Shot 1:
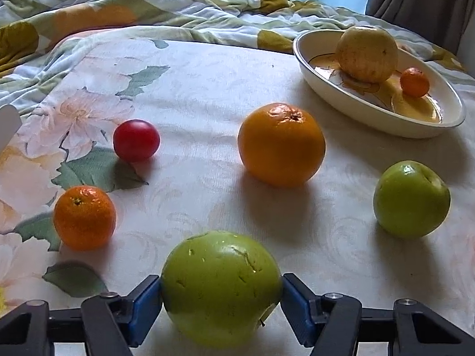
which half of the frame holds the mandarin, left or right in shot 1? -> left
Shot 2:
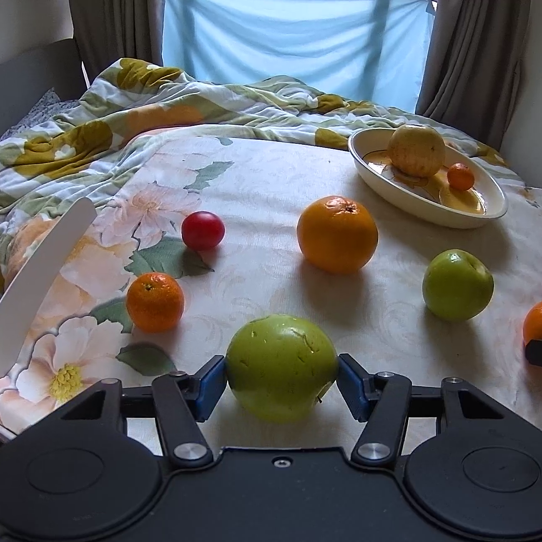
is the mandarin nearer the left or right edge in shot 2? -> left
